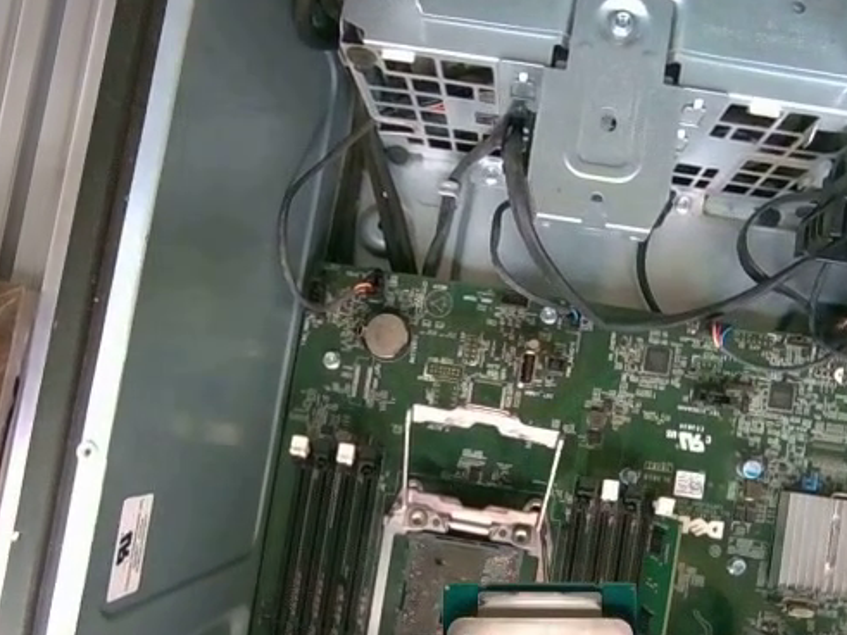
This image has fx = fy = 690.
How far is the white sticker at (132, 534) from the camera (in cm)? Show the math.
True size ≈ 3.1 cm
Opposite edges: (120, 600), (140, 496)
Apparent size = sqrt((140 - 120)^2 + (600 - 496)^2) = 106 px
Depth = focal length * true size / apparent size = 690 * 3.1 / 106 = 20.2 cm
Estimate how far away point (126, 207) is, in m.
0.164
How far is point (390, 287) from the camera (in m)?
0.314
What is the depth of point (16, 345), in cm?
33.2
